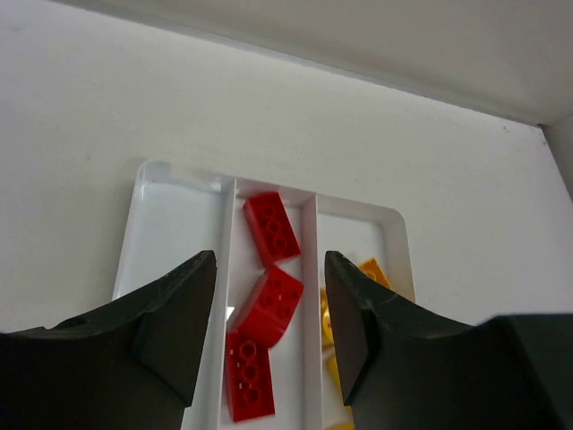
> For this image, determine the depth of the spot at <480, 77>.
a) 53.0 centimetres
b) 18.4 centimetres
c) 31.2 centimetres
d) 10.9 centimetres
a)
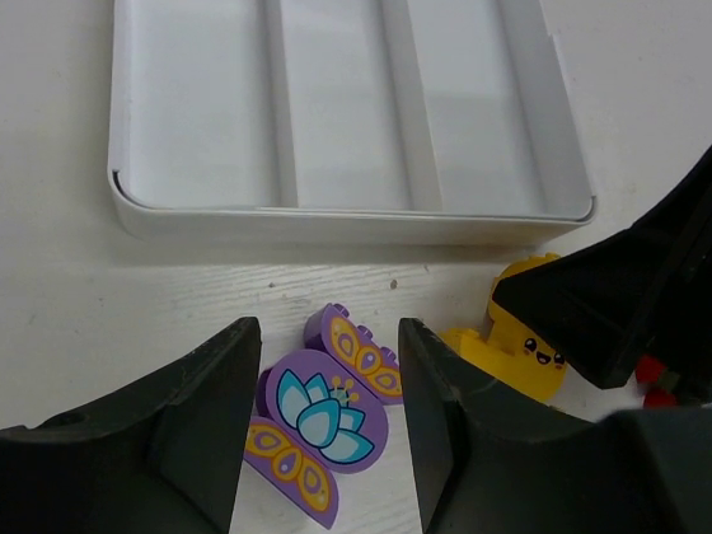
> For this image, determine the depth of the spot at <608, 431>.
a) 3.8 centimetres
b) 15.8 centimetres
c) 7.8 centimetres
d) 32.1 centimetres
a)
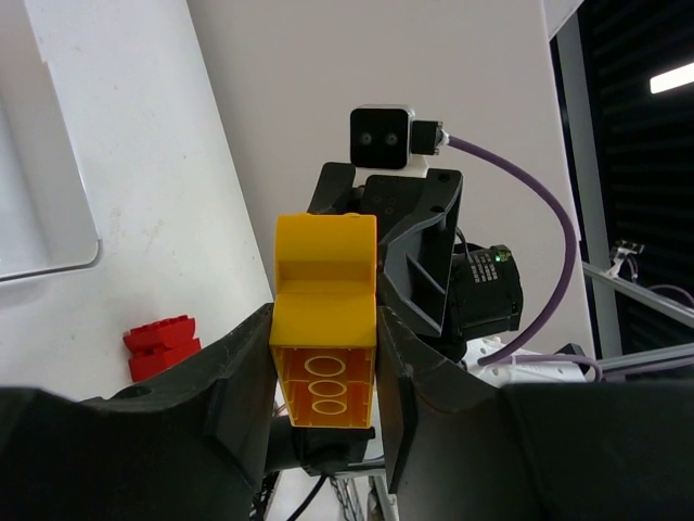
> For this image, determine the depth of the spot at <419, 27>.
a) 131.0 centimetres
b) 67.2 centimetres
b)
